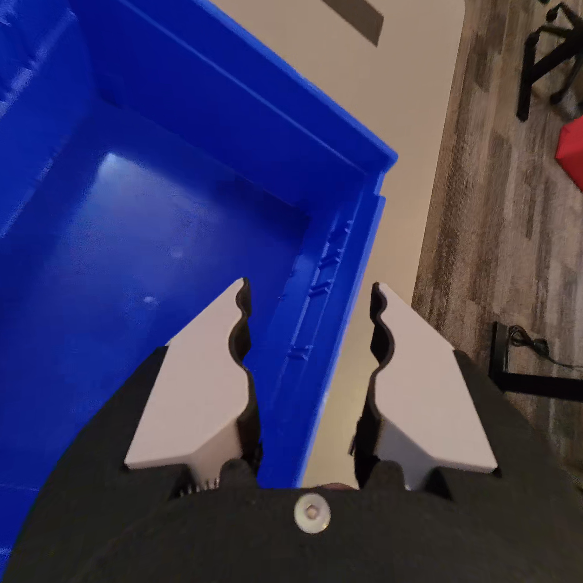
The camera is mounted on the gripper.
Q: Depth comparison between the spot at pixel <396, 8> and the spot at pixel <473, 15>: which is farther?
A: The spot at pixel <473, 15>
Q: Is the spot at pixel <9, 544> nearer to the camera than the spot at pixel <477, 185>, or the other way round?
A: The spot at pixel <9, 544>
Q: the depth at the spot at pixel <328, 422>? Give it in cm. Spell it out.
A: Twenty-six centimetres
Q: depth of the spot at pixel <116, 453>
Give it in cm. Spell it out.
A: Six centimetres
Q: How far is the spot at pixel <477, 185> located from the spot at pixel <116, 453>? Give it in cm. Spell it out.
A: One hundred eighty-one centimetres
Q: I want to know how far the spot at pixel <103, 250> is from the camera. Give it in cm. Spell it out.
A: Twenty-two centimetres
